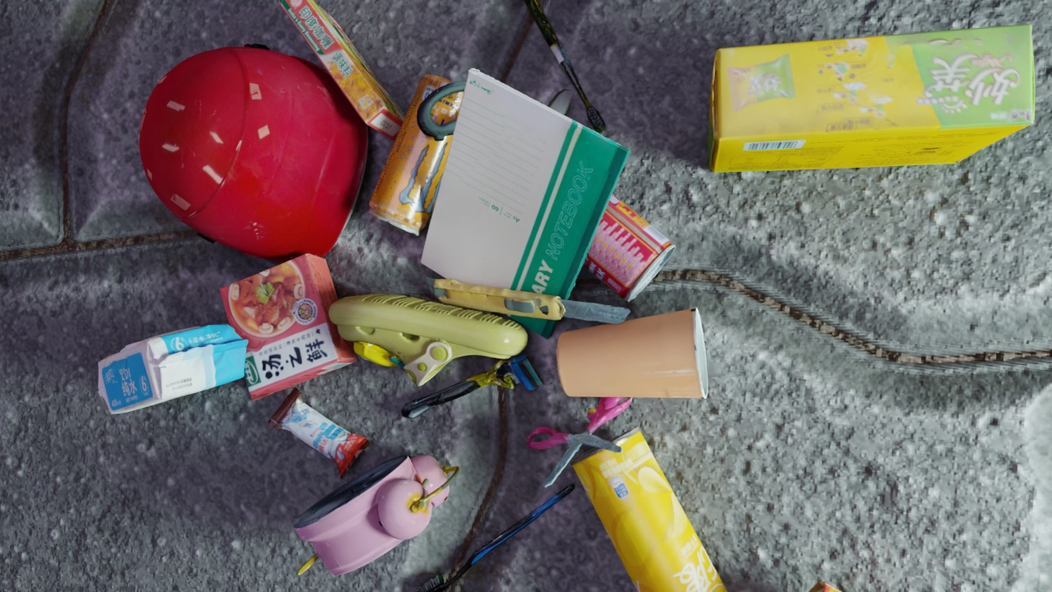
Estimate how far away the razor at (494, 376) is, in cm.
72.1
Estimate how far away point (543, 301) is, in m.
0.681
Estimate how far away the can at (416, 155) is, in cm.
72.4
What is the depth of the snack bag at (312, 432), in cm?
75.1
